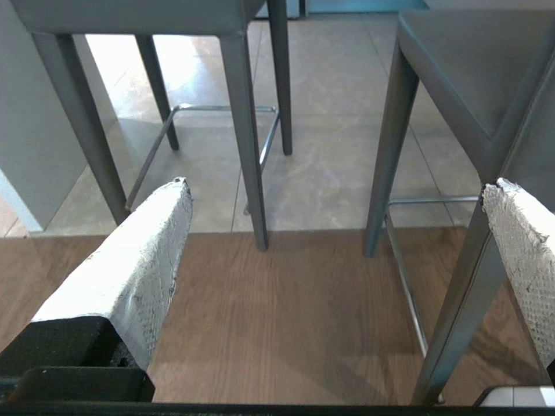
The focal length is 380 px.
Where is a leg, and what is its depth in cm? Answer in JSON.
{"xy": [56, 46], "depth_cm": 62.2}
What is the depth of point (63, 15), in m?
0.579
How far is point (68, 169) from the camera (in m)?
1.085
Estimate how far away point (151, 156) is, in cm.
97.4
